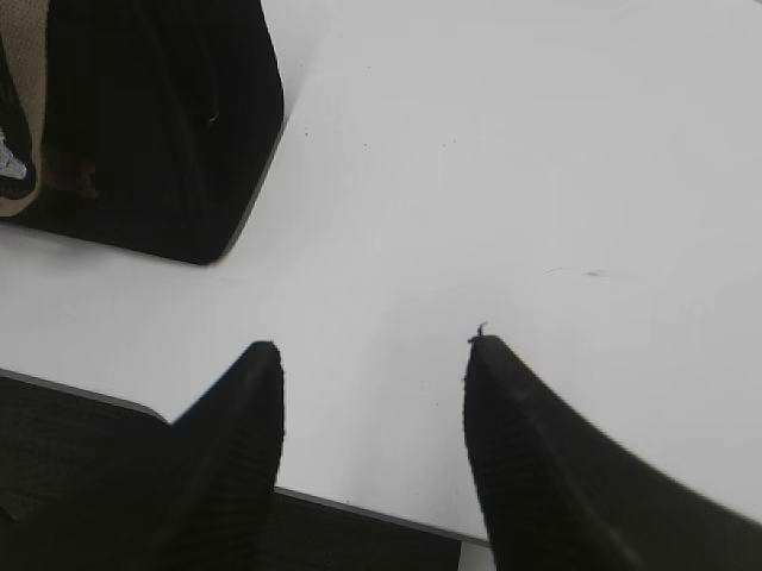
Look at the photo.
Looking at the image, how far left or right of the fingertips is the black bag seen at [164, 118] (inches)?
4.3 inches left.
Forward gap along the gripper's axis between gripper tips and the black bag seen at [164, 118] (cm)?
22.1 centimeters.
